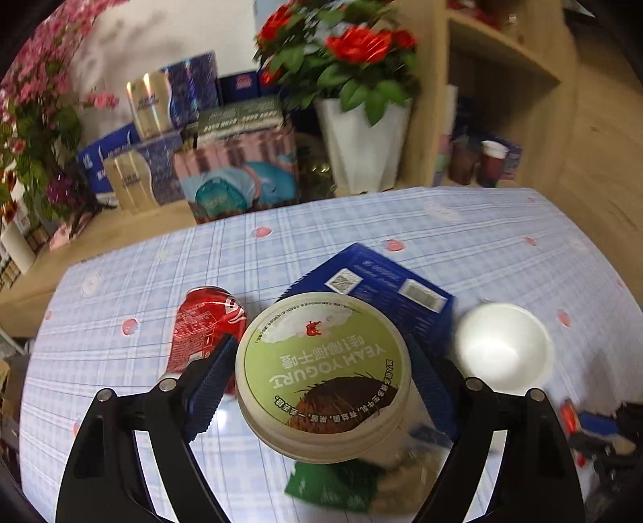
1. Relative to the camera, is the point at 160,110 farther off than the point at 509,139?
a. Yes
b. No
b
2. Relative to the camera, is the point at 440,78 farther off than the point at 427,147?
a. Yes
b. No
b
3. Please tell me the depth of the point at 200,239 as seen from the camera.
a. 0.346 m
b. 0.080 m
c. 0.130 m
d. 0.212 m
a
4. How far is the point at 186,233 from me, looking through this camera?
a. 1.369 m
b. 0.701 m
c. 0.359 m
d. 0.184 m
c
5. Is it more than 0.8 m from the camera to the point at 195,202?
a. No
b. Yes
a
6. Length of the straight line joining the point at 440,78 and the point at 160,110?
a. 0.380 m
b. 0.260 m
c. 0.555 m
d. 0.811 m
c
